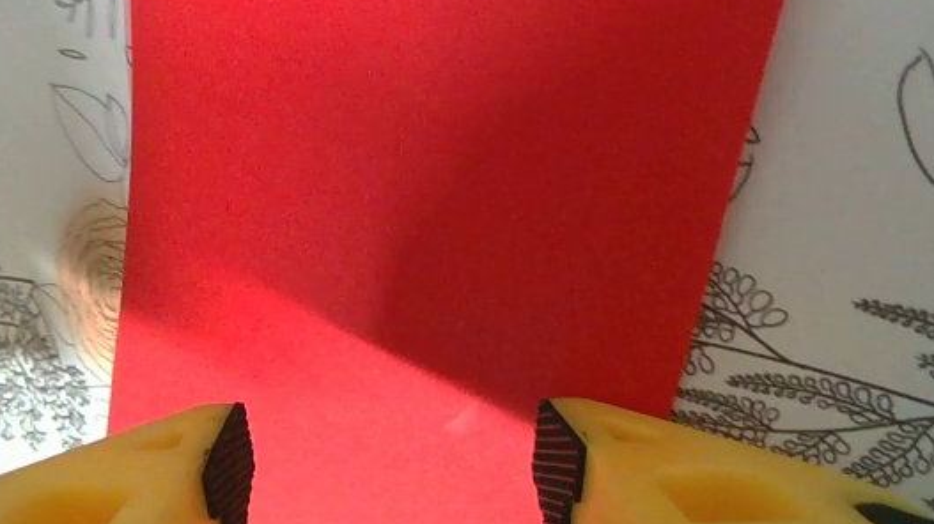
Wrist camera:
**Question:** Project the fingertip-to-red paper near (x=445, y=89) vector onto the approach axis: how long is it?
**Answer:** Approximately 0.019 m

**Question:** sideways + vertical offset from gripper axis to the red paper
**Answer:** 0.007 m right, 0.042 m up

